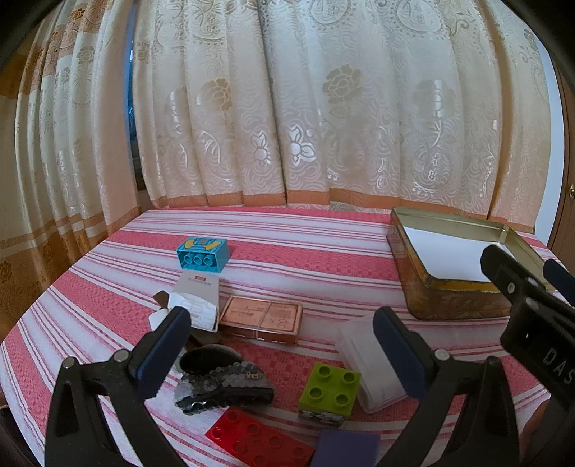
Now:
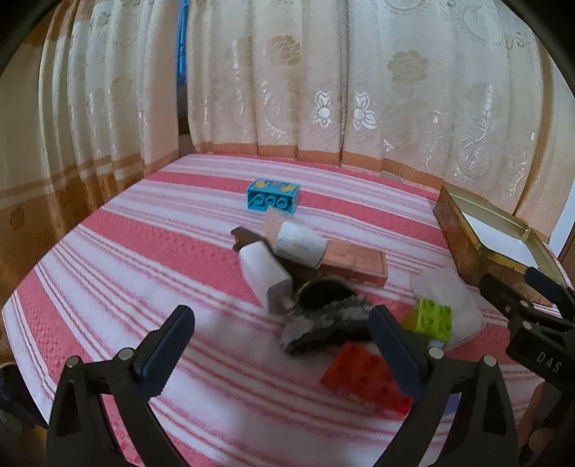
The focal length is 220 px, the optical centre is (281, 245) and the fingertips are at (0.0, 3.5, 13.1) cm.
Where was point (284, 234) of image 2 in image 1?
[173, 303]
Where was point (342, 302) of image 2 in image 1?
[226, 369]
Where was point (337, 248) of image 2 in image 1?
[247, 306]
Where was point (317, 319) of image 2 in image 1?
[197, 385]
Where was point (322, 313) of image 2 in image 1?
[205, 379]
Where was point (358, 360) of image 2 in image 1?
[237, 425]
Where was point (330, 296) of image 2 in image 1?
[216, 363]
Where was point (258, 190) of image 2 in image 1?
[186, 250]
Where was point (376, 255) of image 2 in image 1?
[290, 310]
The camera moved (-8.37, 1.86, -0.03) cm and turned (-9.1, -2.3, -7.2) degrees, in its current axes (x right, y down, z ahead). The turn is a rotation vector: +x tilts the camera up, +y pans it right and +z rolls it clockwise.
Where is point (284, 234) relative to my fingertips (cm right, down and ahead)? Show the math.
Same point in image 1: (173, 303)
Lens distortion: too large to triangulate
Depth ≈ 15.9 cm
Right of the camera = (x - centre x) · depth / focal length = (284 - 281) · 15.9 / 220 = 0.2 cm
Down from the camera = (y - centre y) · depth / focal length = (234 - 245) · 15.9 / 220 = -0.8 cm
From the fingertips = (right, down, depth) - fingertips = (0.2, -0.8, 15.9) - (0.0, 3.5, 13.1) = (0.2, -4.3, 2.8) cm
Would closing now pinch that exact spot? no
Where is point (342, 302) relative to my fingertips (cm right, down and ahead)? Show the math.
Same point in image 1: (226, 369)
Lens distortion: too large to triangulate
Depth ≈ 14.4 cm
Right of the camera ≈ 4.2 cm
Down from the camera ≈ 3.9 cm
From the fingertips = (right, down, depth) - fingertips = (4.2, 3.9, 14.4) - (0.0, 3.5, 13.1) = (4.2, 0.4, 1.3) cm
Would closing now pinch that exact spot? maybe
